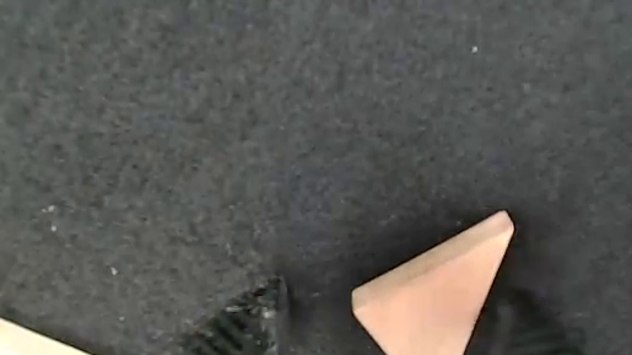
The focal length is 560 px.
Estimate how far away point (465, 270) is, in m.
0.106
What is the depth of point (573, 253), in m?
0.116
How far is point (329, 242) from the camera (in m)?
0.117
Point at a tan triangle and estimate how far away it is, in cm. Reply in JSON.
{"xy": [436, 304], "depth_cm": 10.9}
